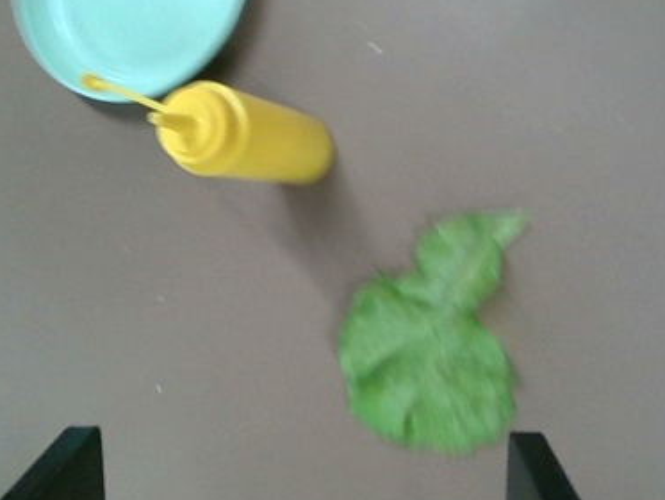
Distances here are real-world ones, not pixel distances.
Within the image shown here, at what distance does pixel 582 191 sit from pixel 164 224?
0.30 metres

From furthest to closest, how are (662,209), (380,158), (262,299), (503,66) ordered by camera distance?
(262,299) → (380,158) → (503,66) → (662,209)

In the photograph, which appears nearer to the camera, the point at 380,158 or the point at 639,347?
the point at 639,347

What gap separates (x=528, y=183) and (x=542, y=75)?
0.222 feet

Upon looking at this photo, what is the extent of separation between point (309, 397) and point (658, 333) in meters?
0.23

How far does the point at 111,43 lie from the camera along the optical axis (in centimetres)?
52.0

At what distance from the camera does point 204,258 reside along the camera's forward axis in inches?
19.96

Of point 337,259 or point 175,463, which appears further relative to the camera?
point 175,463

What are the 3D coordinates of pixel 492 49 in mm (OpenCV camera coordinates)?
(103, -129, 430)

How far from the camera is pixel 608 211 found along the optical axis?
412 millimetres

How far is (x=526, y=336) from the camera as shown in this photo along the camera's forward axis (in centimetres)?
43.2

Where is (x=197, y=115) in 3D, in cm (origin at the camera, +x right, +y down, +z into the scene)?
(-6.8, -6.8, 34.5)

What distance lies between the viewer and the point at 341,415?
0.47 meters

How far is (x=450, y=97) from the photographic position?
441mm

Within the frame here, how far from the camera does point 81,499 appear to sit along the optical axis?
0.473ft

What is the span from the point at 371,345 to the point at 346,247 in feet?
0.22

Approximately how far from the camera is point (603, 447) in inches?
16.50

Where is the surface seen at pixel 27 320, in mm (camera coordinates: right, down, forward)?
(-243, 55, 563)

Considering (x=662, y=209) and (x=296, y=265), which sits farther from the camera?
(x=296, y=265)

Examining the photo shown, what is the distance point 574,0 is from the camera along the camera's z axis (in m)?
0.41

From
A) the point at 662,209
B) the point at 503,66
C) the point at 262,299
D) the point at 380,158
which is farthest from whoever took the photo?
the point at 262,299

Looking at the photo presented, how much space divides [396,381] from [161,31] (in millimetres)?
303

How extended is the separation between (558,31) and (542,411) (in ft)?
0.78
